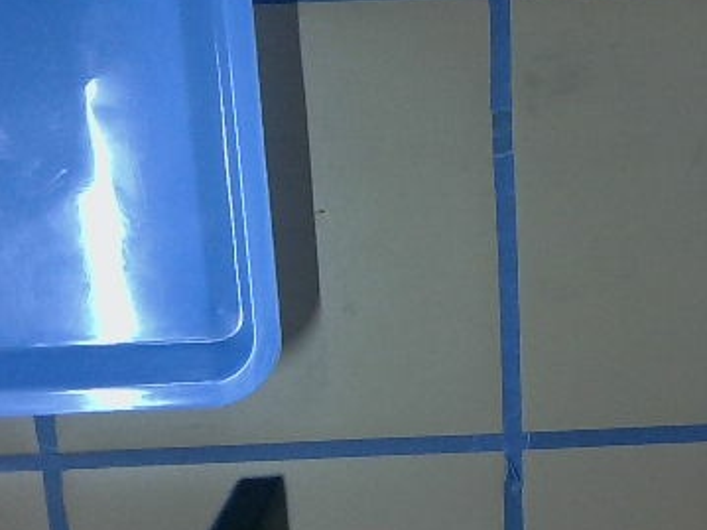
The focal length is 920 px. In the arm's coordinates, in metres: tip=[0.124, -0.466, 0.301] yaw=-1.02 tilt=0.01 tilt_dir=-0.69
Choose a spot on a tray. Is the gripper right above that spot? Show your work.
Tray: pixel (65, 249)
Going straight down, the gripper lands at: (509, 211)
Offset right in the image ~ -0.226 m
Offset up in the image ~ -0.014 m
Image right, in the arm's axes = (cos(yaw), sin(yaw)) = (cos(-1.02), sin(-1.02)) = (0.523, -0.852)
Image up, in the arm's axes = (-sin(yaw), cos(yaw)) = (0.852, 0.523)
Move = offset right * image right + offset up * image up = -0.226 * (0.523, -0.852) + (-0.014) * (0.852, 0.523) = (-0.130, 0.185) m
Goal = tip + move = (0.124, -0.466) + (-0.130, 0.185) = (-0.006, -0.281) m
Distance to move = sqrt((-0.130)**2 + 0.185**2) = 0.226 m
Lined up (within 0.02 m)? 0.226 >= 0.02, so no
